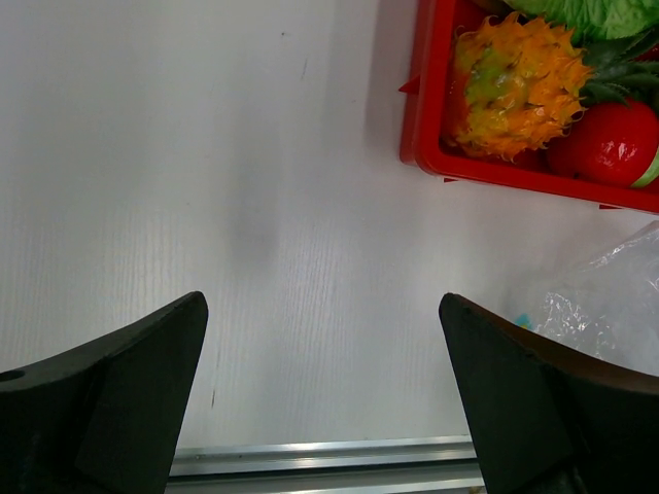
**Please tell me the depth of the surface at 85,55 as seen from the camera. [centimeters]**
Maybe 28.6 centimeters.

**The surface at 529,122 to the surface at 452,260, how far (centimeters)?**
Around 13.9 centimeters, point to point.

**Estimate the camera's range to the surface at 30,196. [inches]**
Close to 11.2 inches.

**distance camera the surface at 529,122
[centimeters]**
Depth: 27.4 centimeters.

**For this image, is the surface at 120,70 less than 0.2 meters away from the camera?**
No.

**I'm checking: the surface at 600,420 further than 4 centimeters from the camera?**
Yes.

